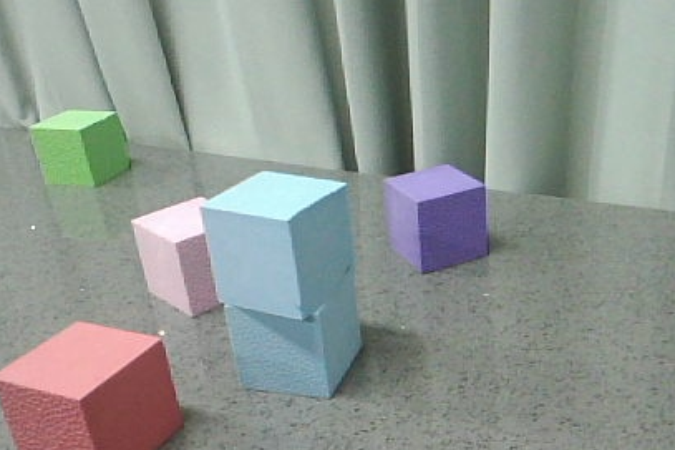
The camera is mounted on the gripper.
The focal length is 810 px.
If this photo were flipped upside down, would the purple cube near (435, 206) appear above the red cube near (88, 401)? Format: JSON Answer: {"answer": "no"}
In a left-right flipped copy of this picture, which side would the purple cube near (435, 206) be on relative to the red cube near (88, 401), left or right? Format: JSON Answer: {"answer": "left"}
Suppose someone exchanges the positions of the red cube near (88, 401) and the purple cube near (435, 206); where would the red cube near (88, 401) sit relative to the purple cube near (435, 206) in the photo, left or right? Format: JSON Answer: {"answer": "right"}
